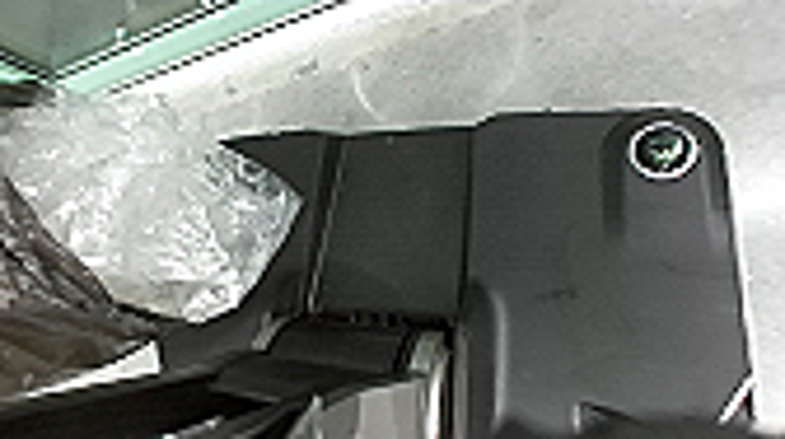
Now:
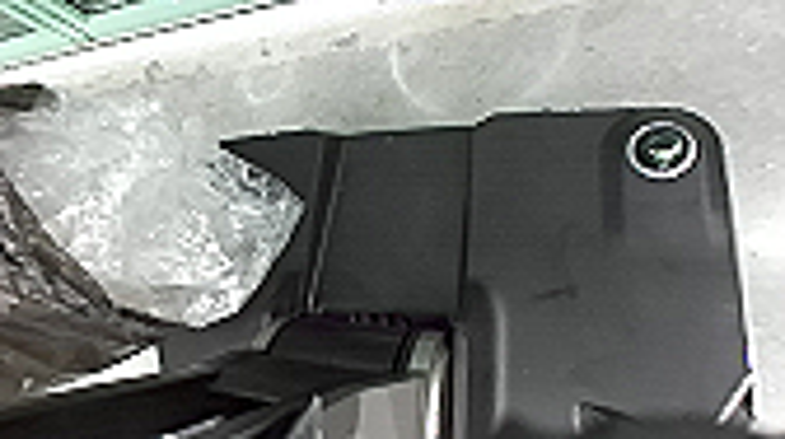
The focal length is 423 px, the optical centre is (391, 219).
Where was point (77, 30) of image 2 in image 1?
hidden
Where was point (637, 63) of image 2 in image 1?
[586, 45]
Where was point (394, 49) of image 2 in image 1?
[354, 68]
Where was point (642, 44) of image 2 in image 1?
[587, 28]
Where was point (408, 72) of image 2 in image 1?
[372, 87]
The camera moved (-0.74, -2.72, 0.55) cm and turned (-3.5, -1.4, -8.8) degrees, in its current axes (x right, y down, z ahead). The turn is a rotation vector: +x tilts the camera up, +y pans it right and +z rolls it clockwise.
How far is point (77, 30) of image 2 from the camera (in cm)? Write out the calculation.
Same point in image 1: hidden, so can't triangulate
Estimated depth ≈ 106.4 cm
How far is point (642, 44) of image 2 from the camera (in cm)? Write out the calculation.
Same point in image 1: (587, 28)
Lens distortion: small
With the camera's turn undone = (587, 28) rotated by (3.5, 1.4, 8.8) degrees = (636, 28)
Shift in y = 28 - 44 = -16 px
Pixels from centre = 28 - 219 = -191 px
Depth = (focal length × move down - pixels from centre × move ahead) / shift = (423 × (-2.72) - (-191) × 0.55) / (-16) = (-1150.56 - (-105.05)) / (-16) = -1045.51 / (-16) = 65.3 cm
